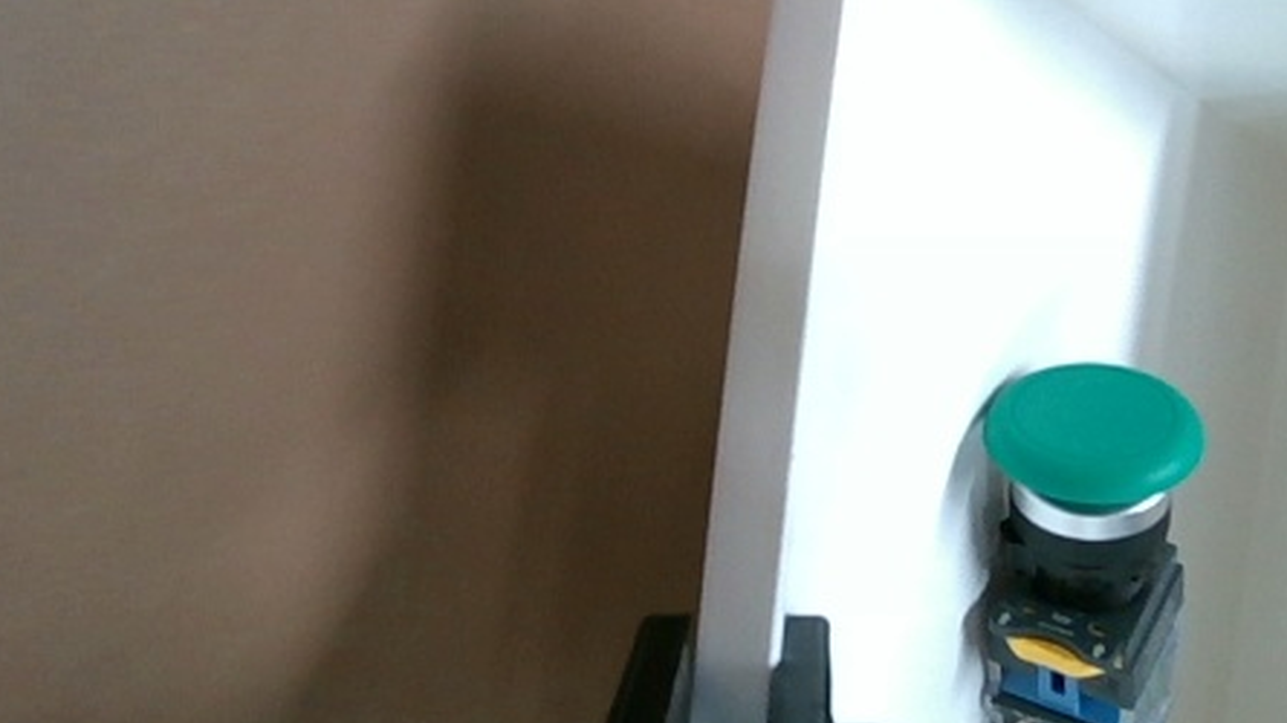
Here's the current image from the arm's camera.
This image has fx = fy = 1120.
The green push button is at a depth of 0.217 meters.
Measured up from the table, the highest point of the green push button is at 0.108 meters.
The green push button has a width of 0.041 meters.
